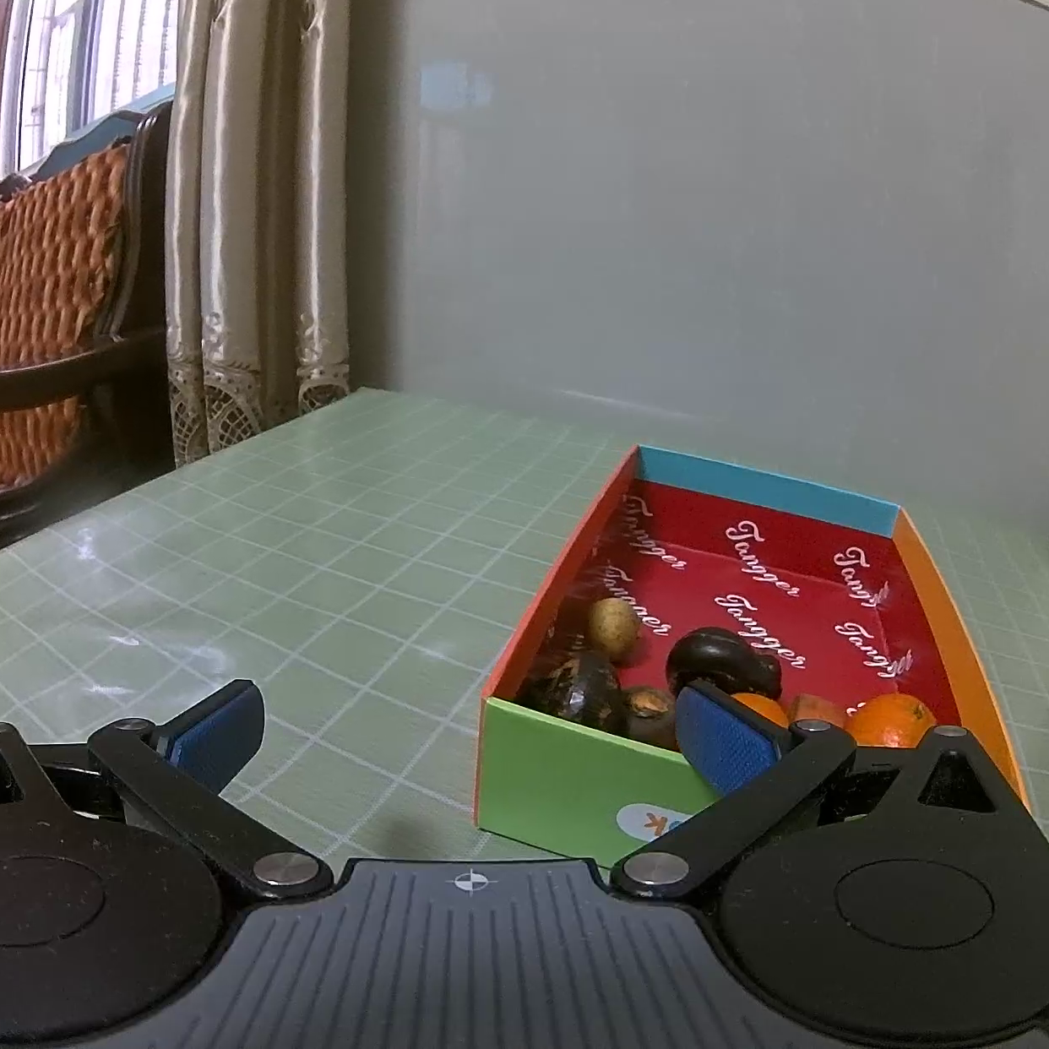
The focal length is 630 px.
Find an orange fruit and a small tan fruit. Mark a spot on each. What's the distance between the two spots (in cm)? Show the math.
Orange fruit: pixel (887, 719), depth ≈ 18.0 cm
Small tan fruit: pixel (615, 627), depth ≈ 25.4 cm
Gap in the image plane ≈ 9.1 cm
Depth gap = 25.4 - 18.0 = 7.4 cm
Total distance = √(gap in the image plane² + depth gap²) = √(9.1² + 7.4²) = 11.7 cm
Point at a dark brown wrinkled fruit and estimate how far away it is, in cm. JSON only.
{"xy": [714, 654], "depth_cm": 20.9}
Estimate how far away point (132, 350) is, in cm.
64.1
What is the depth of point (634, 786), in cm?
15.1
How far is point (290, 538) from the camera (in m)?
0.354
